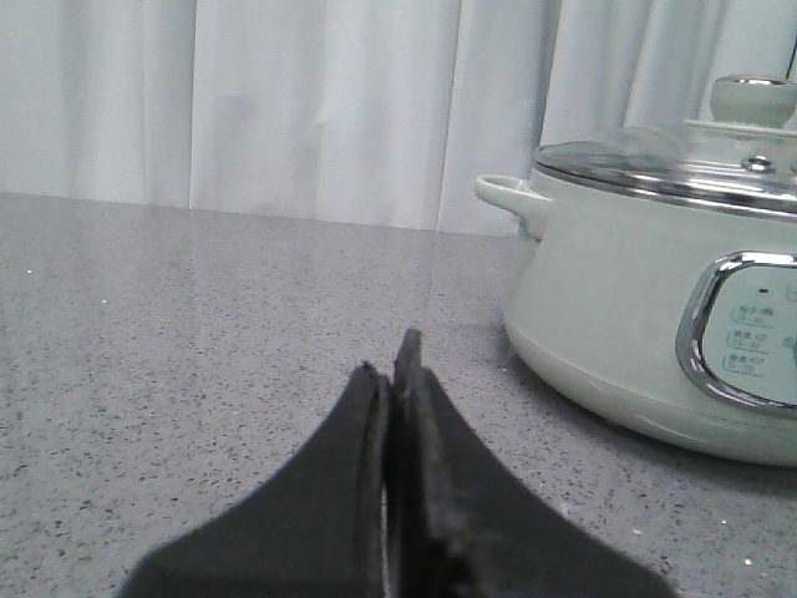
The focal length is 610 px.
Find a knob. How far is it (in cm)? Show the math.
Position in the image: (754, 99)
Endpoints: (752, 125), (754, 77)
Size in the image = √((754 - 752)² + (125 - 77)²) = 48 px
Physical size ≈ 2.7 cm
Distance = focal length × physical size / size in the image = 610 × 2.7 / 48 = 34.3 cm
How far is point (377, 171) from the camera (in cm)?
77.0
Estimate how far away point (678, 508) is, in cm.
27.7
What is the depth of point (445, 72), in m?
0.728
